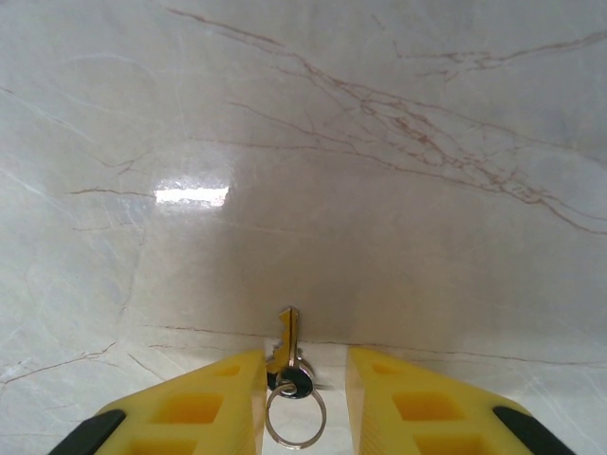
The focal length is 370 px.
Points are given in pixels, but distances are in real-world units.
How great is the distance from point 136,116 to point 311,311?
0.174 feet

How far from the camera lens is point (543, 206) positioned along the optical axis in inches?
2.48

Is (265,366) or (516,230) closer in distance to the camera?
(516,230)

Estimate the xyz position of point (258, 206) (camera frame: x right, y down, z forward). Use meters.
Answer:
(-0.008, -0.004, 0.071)

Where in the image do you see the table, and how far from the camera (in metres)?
[399,189], 0.065 metres

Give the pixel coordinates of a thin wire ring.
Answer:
[295,414]

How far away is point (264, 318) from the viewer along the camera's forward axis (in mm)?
87

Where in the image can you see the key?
(285, 344)

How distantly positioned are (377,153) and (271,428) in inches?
3.38

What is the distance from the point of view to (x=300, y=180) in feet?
0.220

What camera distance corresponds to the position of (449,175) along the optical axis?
63mm

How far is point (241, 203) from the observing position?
0.071 m

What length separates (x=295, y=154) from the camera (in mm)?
65

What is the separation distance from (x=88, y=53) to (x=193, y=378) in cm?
6.3

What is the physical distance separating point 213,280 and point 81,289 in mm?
36

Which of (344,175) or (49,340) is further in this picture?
(49,340)

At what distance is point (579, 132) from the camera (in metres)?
0.056

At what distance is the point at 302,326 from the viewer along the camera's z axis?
87 millimetres

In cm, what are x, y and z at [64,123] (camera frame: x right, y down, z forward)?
(-4.3, -1.9, 6.8)
